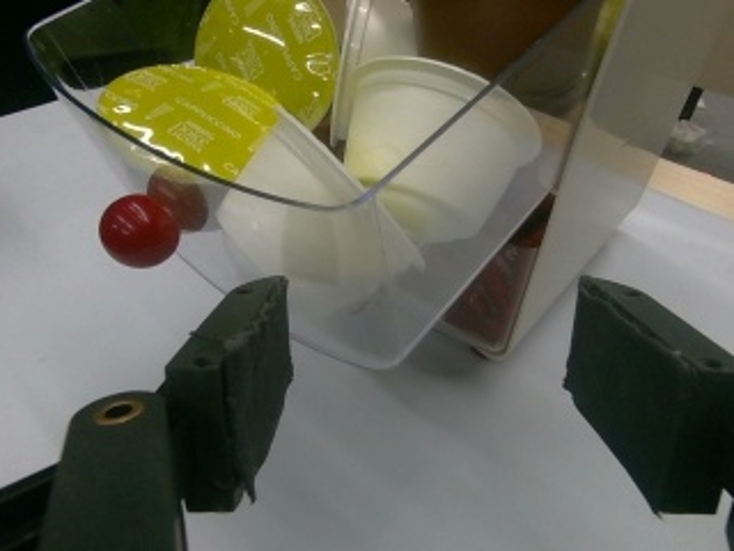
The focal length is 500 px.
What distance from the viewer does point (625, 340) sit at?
0.264 feet

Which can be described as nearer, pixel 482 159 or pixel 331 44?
pixel 482 159

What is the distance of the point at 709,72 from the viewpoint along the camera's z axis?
1.32 m

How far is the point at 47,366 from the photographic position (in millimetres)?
231

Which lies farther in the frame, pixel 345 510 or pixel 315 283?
pixel 345 510

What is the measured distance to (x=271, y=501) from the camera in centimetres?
18.6

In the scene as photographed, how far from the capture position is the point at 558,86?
12.4 centimetres

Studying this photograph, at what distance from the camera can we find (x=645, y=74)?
0.529 ft

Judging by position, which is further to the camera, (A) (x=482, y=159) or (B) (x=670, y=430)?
(A) (x=482, y=159)

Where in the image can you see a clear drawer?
(381, 334)

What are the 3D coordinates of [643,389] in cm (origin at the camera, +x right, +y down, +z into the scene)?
(4.3, 1.8, 7.6)

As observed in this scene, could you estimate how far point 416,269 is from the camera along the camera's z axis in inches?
4.56

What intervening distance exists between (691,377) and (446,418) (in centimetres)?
15.3

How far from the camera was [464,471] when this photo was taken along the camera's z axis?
0.19 meters

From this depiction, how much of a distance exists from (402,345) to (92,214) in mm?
266

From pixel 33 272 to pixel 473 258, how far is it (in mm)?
253

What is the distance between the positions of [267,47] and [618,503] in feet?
0.67

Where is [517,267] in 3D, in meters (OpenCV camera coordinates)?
(0.054, -0.003, 0.177)
